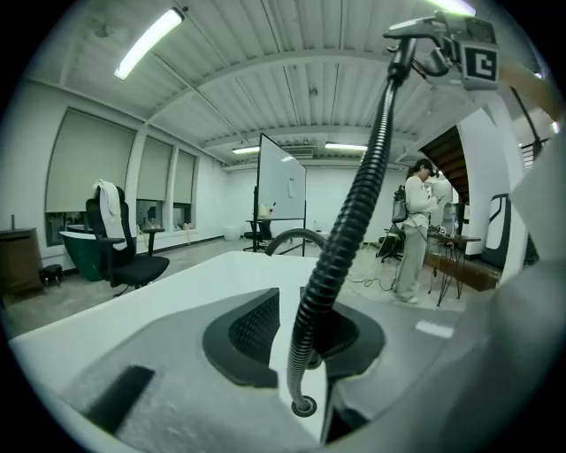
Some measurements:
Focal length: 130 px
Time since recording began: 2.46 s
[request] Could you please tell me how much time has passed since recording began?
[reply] 2.46 s
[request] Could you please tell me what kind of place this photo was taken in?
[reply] An indoor workspace or office
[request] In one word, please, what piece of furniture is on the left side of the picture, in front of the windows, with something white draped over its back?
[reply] Chair
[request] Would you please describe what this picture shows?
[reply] A fisheye view across a white surface shows a black ribbed cable in the foreground, with office chairs, a board on a stand and a standing person in a bright room behind it.
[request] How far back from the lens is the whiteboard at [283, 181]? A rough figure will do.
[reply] 161 cm
